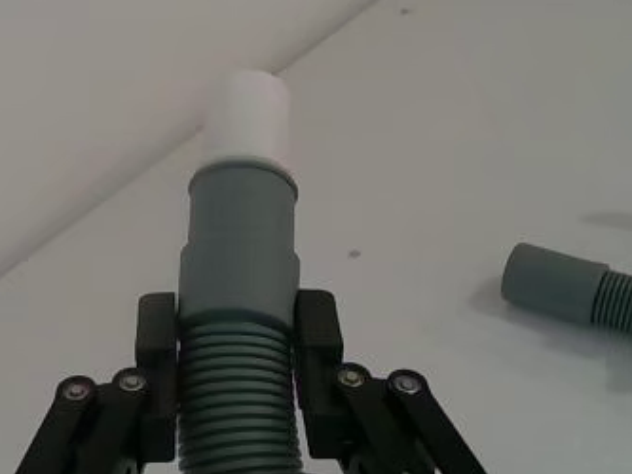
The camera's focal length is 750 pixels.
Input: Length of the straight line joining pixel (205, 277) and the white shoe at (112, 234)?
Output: Can't see any white shoe
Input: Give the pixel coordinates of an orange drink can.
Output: Not in this picture
